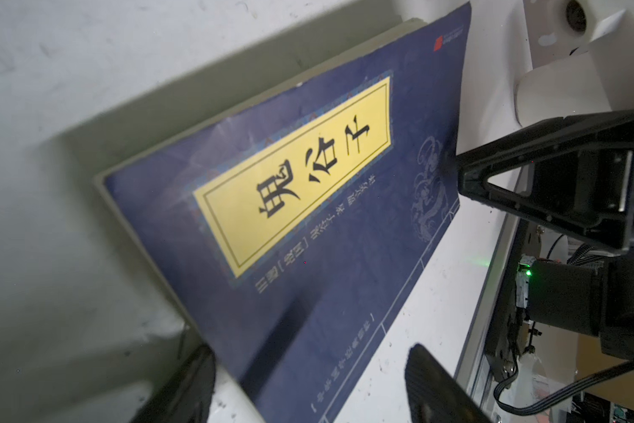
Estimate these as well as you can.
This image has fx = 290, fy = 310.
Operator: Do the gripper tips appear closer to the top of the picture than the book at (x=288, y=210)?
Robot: nope
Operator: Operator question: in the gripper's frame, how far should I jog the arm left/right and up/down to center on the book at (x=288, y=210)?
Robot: left: 0.5 cm, then up: 4.0 cm
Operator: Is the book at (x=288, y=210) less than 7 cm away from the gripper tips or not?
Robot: yep
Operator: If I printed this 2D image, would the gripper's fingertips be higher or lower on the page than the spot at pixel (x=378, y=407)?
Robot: higher
